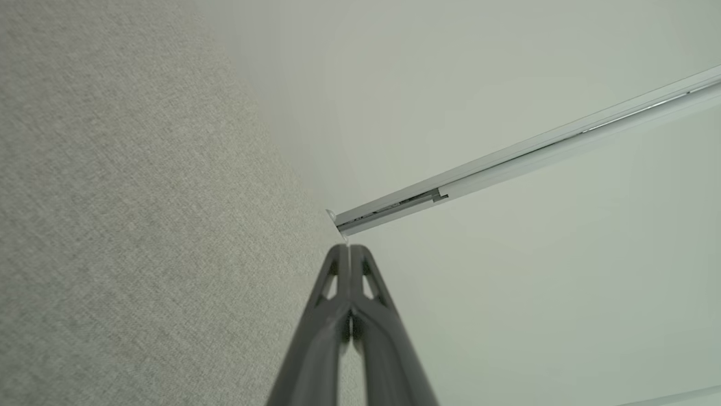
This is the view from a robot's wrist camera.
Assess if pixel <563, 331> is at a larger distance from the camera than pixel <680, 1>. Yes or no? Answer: yes
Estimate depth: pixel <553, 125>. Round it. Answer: ~65cm
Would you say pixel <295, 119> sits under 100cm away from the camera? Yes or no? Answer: yes
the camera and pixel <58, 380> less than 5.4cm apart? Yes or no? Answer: no
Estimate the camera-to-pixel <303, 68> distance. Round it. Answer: ~66cm
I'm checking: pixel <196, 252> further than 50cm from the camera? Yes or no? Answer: no
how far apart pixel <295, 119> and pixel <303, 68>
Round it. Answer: ~10cm
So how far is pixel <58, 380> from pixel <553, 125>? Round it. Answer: ~75cm
